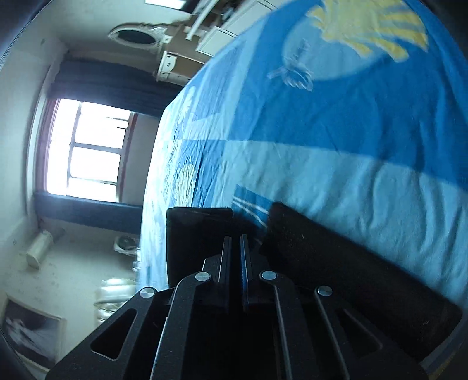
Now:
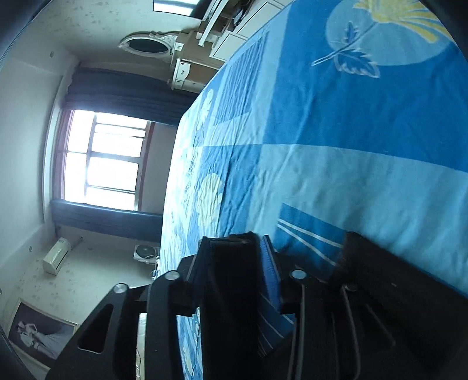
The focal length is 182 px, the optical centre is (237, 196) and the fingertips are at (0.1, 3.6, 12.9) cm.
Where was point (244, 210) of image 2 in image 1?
[210, 193]
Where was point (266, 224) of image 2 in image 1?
[224, 202]
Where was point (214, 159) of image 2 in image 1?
[191, 151]
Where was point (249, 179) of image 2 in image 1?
[216, 167]
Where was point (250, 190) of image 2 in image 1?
[215, 176]
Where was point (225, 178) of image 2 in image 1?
[198, 167]
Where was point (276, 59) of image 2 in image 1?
[245, 68]
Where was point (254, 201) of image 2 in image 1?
[217, 185]
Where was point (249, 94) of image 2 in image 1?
[222, 97]
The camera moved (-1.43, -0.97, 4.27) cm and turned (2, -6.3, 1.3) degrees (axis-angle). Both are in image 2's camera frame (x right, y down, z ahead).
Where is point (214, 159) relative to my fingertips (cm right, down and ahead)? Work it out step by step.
In image 1: (191, 151)
Lens distortion: small
With the camera's turn undone = (191, 151) rotated by (-2, 6.3, -1.3) degrees = (211, 159)
Shift in x = 211 − 214 = -3 px, too small to triangulate
Depth ≈ 29.0 cm
Right of the camera = (x − centre x) × depth ÷ focal length = (214 − 237) × 29.0 ÷ 182 = -3.7 cm
Down from the camera = (y − centre y) × depth ÷ focal length = (159 − 196) × 29.0 ÷ 182 = -5.9 cm
Offset = (right, down, depth) − fingertips = (-3.7, -5.9, 29.0) − (0.1, 3.6, 12.9) = (-3.8, -9.5, 16.1) cm
Is that point where the fingertips would close? no
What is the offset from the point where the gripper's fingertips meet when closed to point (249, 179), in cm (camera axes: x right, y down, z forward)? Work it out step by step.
In image 1: (216, 167)
Lens distortion: too large to triangulate
Depth ≈ 17.6 cm
Right of the camera = (x − centre x) × depth ÷ focal length = (249 − 237) × 17.6 ÷ 182 = 1.2 cm
Down from the camera = (y − centre y) × depth ÷ focal length = (179 − 196) × 17.6 ÷ 182 = -1.6 cm
Offset = (right, down, depth) − fingertips = (1.2, -1.6, 17.6) − (0.1, 3.6, 12.9) = (1.1, -5.2, 4.7) cm
Is that point where the fingertips would close? no
